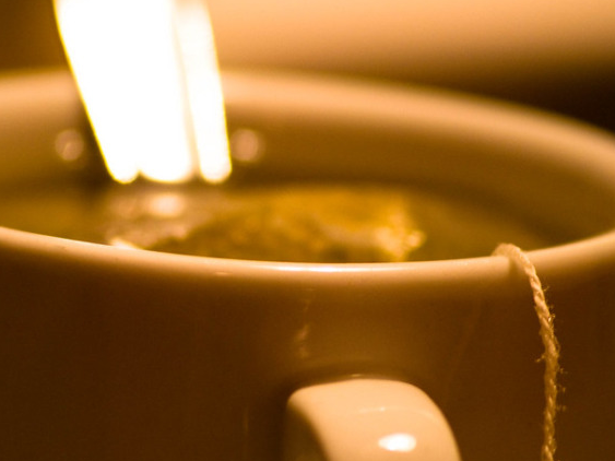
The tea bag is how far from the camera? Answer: 17.3 cm
